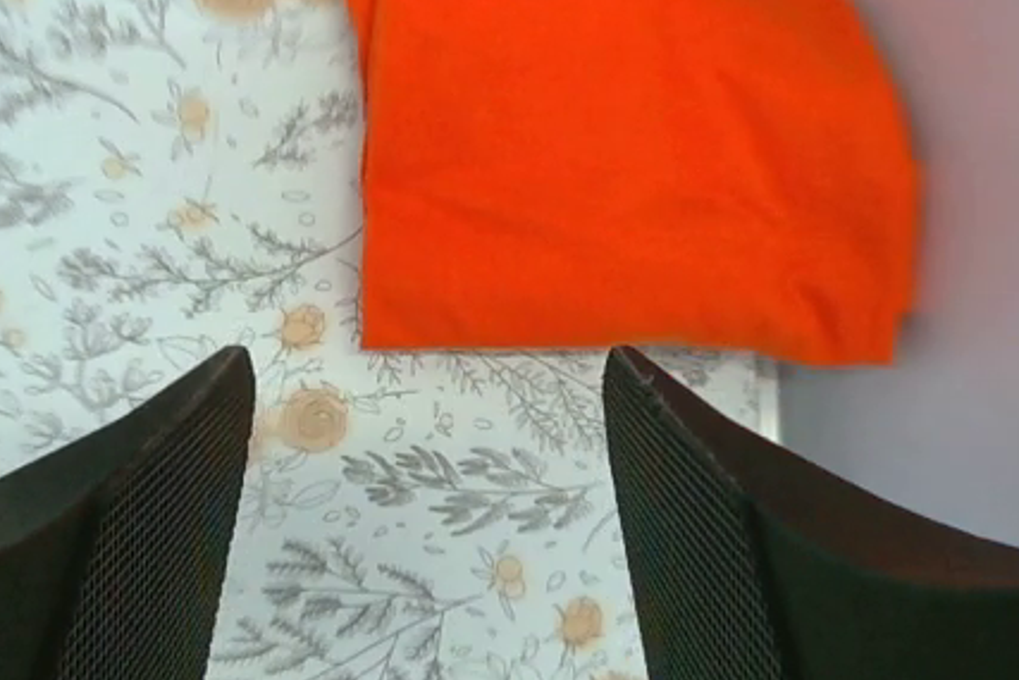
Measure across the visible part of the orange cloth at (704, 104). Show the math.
Real size ≈ 22.2 cm
Endpoints: (365, 92), (901, 112)
Size in the image = √((901 − 365)² + (112 − 92)²) = 536 px
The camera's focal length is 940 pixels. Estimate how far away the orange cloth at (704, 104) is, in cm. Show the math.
Depth = focal length × real size ÷ size in the image = 940 × 22.2 ÷ 536 = 38.9 cm
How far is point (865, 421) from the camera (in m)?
0.406
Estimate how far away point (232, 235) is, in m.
0.405
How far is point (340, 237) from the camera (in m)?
0.413
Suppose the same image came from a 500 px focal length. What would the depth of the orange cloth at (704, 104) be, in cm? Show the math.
Depth = focal length × real size ÷ size in the image = 500 × 22.2 ÷ 536 = 20.7 cm
